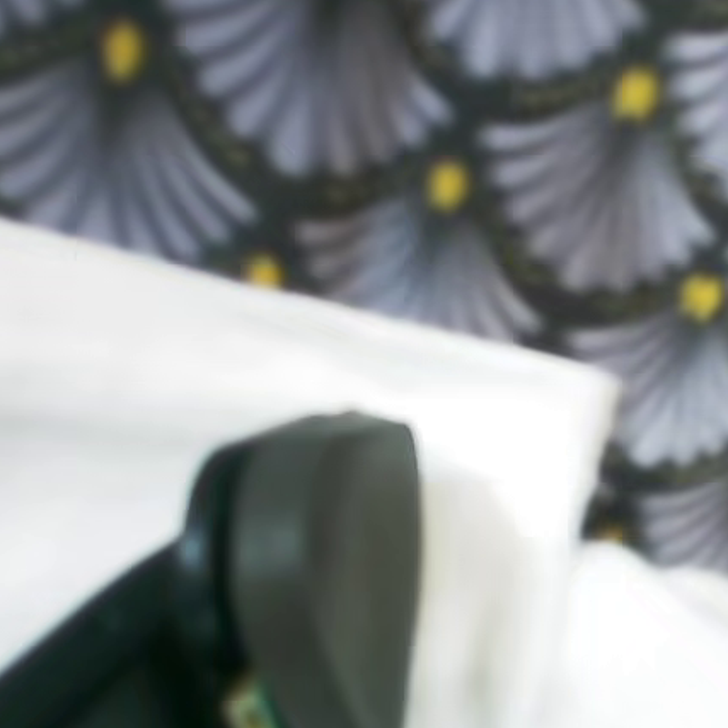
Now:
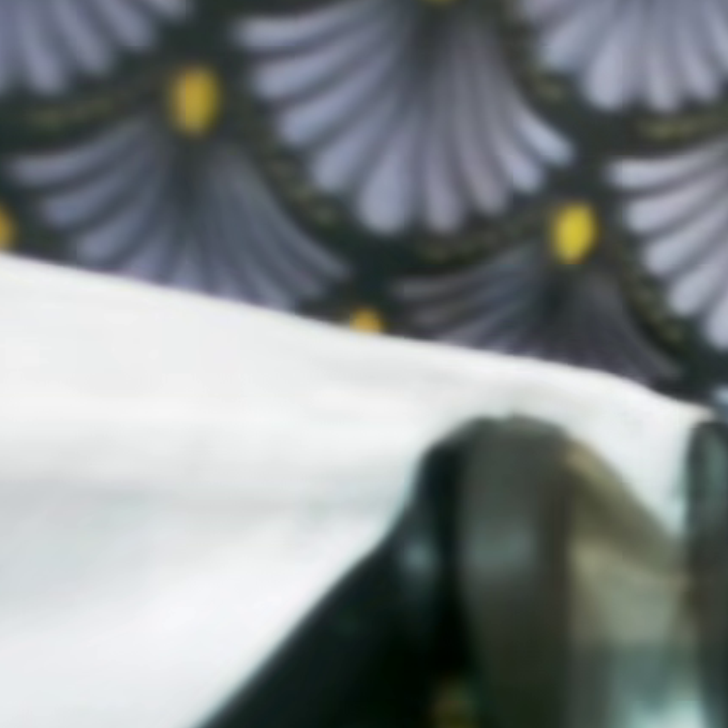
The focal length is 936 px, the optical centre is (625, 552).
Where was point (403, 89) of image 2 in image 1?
[309, 51]
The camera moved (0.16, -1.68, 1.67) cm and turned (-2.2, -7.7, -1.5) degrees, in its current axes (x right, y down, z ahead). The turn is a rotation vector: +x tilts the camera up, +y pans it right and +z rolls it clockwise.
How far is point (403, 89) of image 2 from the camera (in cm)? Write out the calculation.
Same point in image 1: (309, 51)
Lens distortion: small
With the camera's turn undone = (309, 51) rotated by (2.2, 7.7, 1.5) degrees = (452, 16)
Disparity in y = 16 - 89 = -73 px
Pixels from centre = 16 - 552 = -536 px
Depth = (focal length * move down - pixels from centre * move ahead) / disparity = (936 * (-1.68) - (-536) * 1.67) / (-73) = (-1572.48 - (-895.12)) / (-73) = -677.36 / (-73) = 9.3 cm
